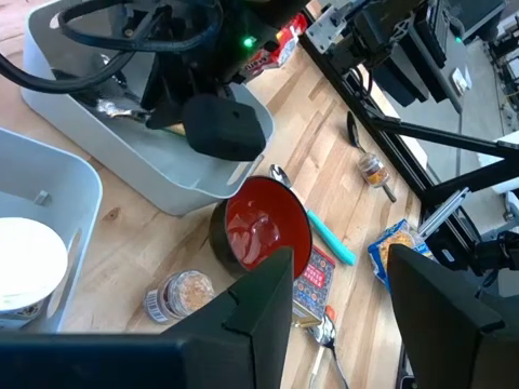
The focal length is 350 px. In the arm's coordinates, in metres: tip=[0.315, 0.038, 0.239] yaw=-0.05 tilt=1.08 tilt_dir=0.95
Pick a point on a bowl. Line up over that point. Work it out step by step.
Bowl: pixel (260, 222)
Where the gripper would land: (93, 332)
Error right in the image ≈ 0.127 m
Error up in the image ≈ 0.124 m
Image right, in the arm's axes = (cos(yaw), sin(yaw)) = (cos(-0.05), sin(-0.05)) = (0.999, -0.050)
Image up, in the arm's axes = (-sin(yaw), cos(yaw)) = (0.050, 0.999)
Move = error right × image right + error up × image up = 0.127 × (0.999, -0.050) + 0.124 × (0.050, 0.999) = (0.133, 0.118) m
Goal = tip + move = (0.315, 0.038) + (0.133, 0.118) = (0.448, 0.156) m
Length of the move = √(0.133² + 0.118²) = 0.178 m
Already lined up (within 0.02 m)? 0.178 ≥ 0.02, so no
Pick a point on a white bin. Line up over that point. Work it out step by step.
White bin: pixel (29, 182)
Where the gripper would land: (93, 332)
Error right in the image ≈ -0.075 m
Error up in the image ≈ 0.092 m
Image right, in the arm's axes = (cos(yaw), sin(yaw)) = (cos(-0.05), sin(-0.05)) = (0.999, -0.050)
Image up, in the arm's axes = (-sin(yaw), cos(yaw)) = (0.050, 0.999)
Move = error right × image right + error up × image up = -0.075 × (0.999, -0.050) + 0.092 × (0.050, 0.999) = (-0.070, 0.096) m
Goal = tip + move = (0.315, 0.038) + (-0.070, 0.096) = (0.245, 0.134) m
Length of the move = √((-0.070)² + 0.096²) = 0.119 m
Already lined up (within 0.02 m)? 0.119 ≥ 0.02, so no
